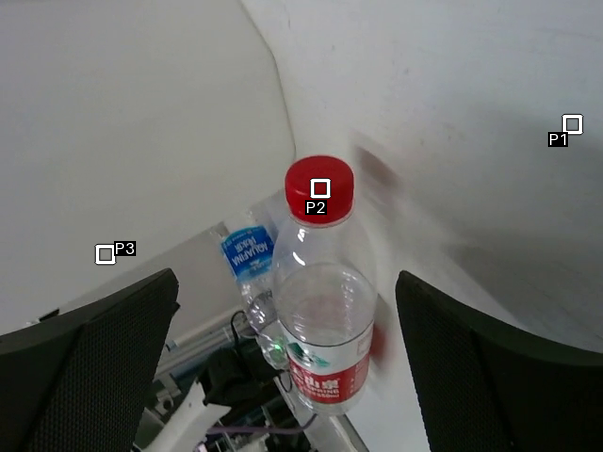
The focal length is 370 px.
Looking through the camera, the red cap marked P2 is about 0.150 m away.
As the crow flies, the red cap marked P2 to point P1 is 0.085 m.
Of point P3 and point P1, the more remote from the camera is point P3.
